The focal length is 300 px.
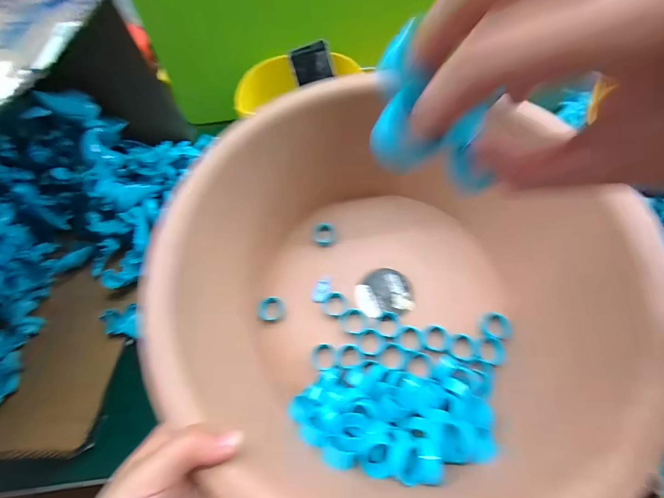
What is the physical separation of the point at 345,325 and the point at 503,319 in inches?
6.20

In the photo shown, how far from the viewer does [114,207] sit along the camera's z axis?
40.6 cm

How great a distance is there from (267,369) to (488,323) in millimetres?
223

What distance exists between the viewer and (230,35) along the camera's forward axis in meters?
0.523

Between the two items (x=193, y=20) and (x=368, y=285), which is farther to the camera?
(x=193, y=20)

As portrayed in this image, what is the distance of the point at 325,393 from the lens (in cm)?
26.5

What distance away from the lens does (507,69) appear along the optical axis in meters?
0.082

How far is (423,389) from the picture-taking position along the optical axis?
25.6cm

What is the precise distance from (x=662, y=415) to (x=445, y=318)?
0.207m

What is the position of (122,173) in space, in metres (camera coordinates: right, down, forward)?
(-0.309, -0.111, 0.443)

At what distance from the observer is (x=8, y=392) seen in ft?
1.104

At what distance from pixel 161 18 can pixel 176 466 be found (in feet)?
1.877

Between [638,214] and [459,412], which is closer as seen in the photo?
[638,214]

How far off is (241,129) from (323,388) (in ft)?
0.786

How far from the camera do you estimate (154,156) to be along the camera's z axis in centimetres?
42.7

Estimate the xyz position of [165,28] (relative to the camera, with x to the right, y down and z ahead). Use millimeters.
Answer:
(-255, -339, 461)

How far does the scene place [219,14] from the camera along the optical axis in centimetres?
49.6

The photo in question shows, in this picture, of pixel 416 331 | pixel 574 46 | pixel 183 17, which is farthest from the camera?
pixel 183 17

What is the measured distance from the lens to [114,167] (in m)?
0.440

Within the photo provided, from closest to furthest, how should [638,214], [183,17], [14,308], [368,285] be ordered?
[638,214]
[368,285]
[14,308]
[183,17]

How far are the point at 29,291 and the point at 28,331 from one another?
0.165 feet

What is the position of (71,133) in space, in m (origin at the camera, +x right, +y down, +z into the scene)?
(-0.370, -0.164, 0.428)

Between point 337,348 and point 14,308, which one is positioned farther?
point 14,308
